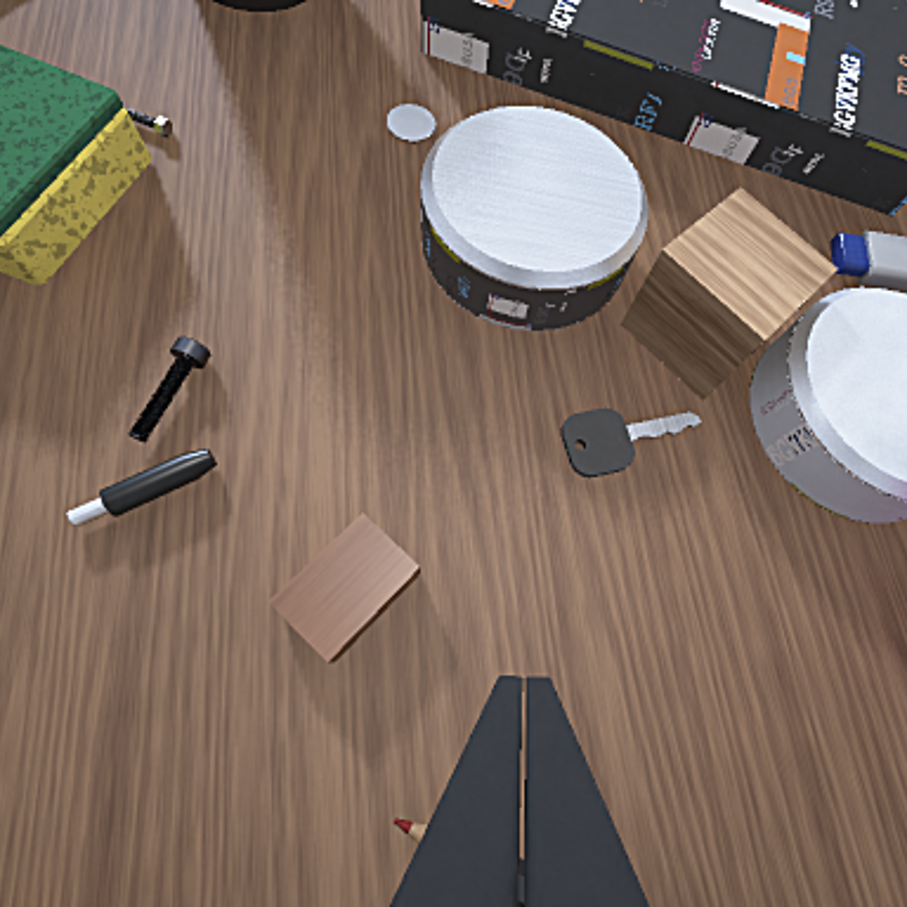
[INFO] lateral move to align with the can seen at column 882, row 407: Right 121 mm
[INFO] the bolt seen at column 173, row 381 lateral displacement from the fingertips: Left 117 mm
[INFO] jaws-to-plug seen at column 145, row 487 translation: Left 117 mm / up 49 mm / forward 28 mm
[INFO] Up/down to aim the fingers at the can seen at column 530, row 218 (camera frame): Up
